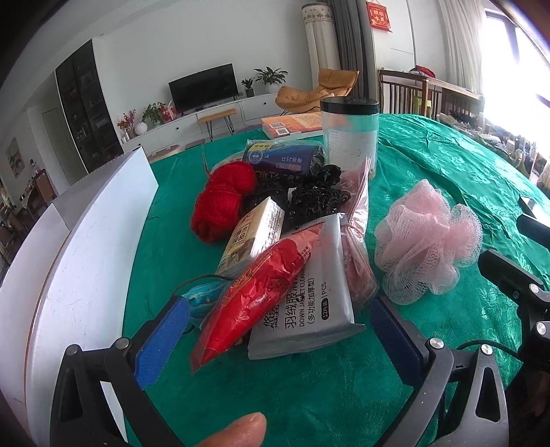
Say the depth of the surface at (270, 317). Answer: 146 millimeters
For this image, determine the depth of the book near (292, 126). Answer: 472 millimeters
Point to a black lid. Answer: (350, 106)
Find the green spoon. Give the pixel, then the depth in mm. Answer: I can't see the green spoon here.
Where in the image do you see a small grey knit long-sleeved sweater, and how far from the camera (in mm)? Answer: I can't tell, because I don't see any small grey knit long-sleeved sweater.
